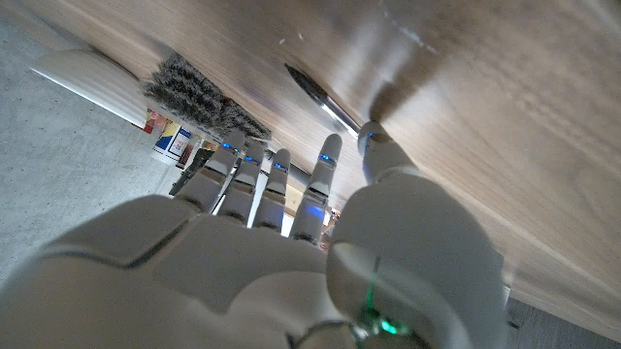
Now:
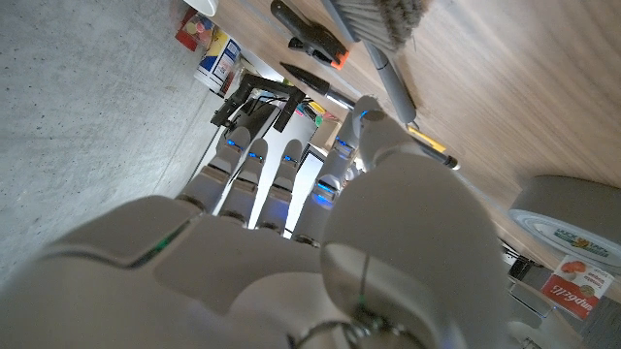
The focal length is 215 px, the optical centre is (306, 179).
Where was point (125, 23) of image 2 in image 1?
[80, 121]
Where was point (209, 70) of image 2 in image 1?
[164, 148]
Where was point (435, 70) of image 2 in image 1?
[303, 157]
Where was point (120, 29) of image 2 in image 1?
[74, 127]
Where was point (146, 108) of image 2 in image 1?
[101, 189]
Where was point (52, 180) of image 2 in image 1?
out of view
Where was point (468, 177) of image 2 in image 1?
hidden
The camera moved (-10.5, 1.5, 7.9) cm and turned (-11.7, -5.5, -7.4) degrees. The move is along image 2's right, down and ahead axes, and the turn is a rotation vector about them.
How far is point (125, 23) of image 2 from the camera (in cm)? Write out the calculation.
In image 1: (80, 121)
Lens distortion: small, but non-square pixels can throw off triangulation
Depth by eye ≈ 65.1 cm
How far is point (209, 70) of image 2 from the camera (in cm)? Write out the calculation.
In image 1: (164, 148)
Lens distortion: small, but non-square pixels can throw off triangulation
Depth by eye ≈ 84.8 cm
